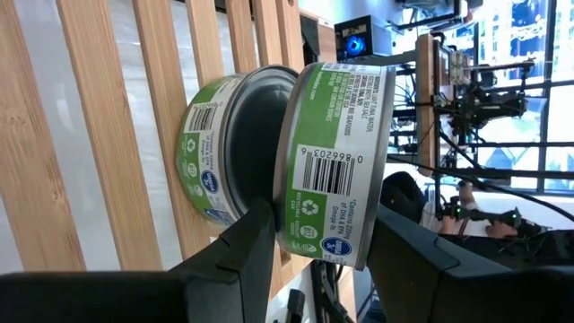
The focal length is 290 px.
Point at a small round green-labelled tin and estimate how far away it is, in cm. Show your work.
Pixel: (336, 161)
Edge pixels: (277, 151), (383, 169)
Size in the image = sqrt((383 - 277)**2 + (169 - 151)**2) = 108 px
True size ~ 3.0 cm
Distance from the camera = focal length * true size / size in the image = 290 * 3.0 / 108 = 8.1 cm
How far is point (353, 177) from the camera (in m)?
0.081
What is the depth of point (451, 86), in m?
1.754
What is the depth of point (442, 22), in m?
3.282
